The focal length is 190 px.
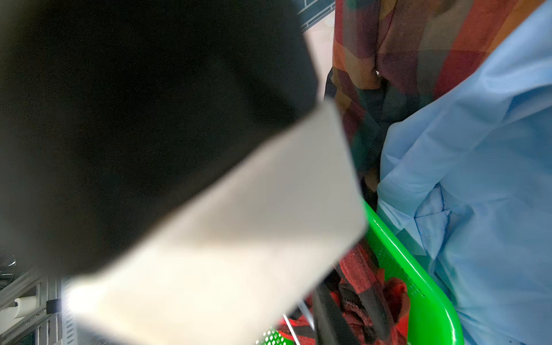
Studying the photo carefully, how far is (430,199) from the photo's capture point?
27.7cm

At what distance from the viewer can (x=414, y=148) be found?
159 mm

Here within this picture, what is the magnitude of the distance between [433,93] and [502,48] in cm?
18.4

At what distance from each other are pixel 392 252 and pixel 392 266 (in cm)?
3.1

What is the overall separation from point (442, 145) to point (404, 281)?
22.4 centimetres

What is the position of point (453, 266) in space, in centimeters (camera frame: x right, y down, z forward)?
(24.5, 11.6, 27.0)

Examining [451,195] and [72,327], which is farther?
[72,327]

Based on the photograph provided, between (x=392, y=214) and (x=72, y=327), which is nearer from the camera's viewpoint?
(x=392, y=214)

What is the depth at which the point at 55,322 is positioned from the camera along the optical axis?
18.40 inches

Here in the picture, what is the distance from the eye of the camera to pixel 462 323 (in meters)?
0.271

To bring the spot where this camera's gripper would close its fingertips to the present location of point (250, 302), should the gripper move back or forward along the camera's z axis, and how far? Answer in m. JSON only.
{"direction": "back", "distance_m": 0.025}

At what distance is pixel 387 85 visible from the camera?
26.0 cm

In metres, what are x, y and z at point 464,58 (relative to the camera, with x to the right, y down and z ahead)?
(0.215, -0.129, 0.224)

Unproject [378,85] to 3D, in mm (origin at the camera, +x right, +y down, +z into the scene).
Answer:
(132, -113, 255)

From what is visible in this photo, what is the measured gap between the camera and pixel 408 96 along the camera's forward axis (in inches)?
9.87

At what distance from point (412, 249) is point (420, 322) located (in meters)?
0.092

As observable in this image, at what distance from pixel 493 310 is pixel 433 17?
34.1 centimetres

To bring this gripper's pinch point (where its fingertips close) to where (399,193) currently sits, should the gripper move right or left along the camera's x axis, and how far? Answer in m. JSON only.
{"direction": "right", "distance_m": 0.144}

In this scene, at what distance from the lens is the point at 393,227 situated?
292mm

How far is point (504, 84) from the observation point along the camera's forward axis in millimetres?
92

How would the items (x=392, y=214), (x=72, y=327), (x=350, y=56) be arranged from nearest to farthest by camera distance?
(x=350, y=56) < (x=392, y=214) < (x=72, y=327)

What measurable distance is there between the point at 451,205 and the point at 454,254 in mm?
67

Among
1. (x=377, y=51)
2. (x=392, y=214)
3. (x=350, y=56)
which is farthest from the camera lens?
(x=392, y=214)

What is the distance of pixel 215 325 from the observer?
67 mm

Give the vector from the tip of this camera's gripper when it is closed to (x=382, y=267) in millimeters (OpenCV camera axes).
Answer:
(169, 85, 218)

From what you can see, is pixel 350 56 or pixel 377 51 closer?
pixel 377 51

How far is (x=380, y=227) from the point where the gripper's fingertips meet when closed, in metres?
0.235
